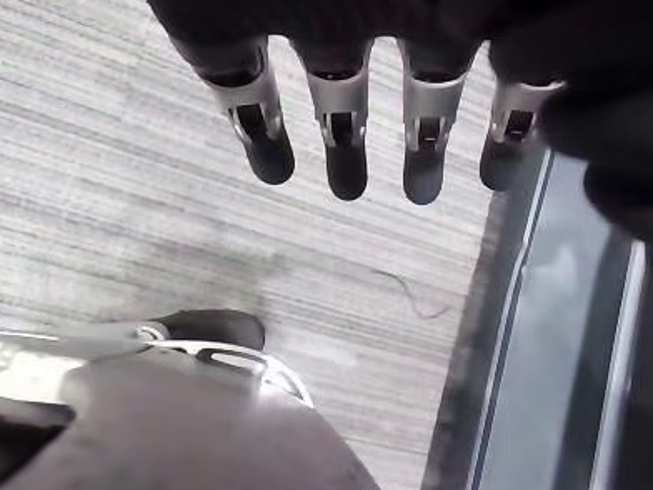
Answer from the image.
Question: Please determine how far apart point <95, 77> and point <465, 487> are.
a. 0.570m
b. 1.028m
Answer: a

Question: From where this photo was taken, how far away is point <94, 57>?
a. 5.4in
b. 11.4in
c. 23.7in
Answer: c

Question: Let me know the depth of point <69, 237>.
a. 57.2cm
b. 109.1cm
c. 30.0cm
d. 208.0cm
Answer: a

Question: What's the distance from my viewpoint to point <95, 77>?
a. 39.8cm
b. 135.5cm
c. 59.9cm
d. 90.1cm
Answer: c

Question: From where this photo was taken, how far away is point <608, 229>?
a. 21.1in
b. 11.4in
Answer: a

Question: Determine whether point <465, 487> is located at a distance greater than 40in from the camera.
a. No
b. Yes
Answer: a

